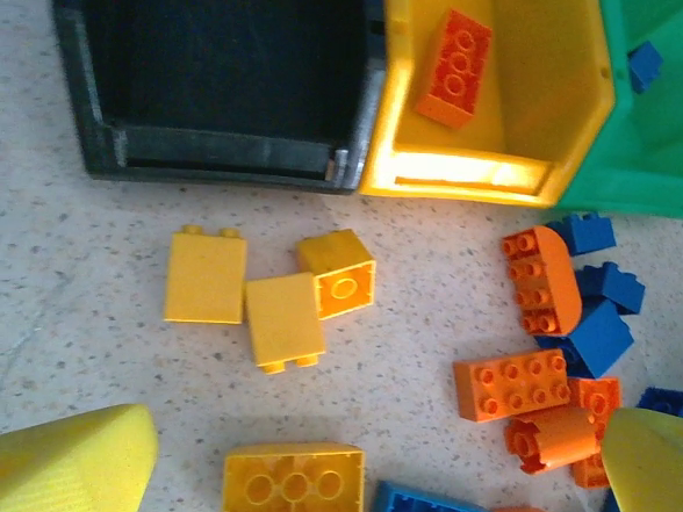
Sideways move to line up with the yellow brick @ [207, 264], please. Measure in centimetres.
It's 7.5 cm to the left.
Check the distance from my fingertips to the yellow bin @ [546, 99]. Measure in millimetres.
approx 232 mm
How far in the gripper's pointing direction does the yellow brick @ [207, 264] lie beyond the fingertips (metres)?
Around 0.107 m forward.
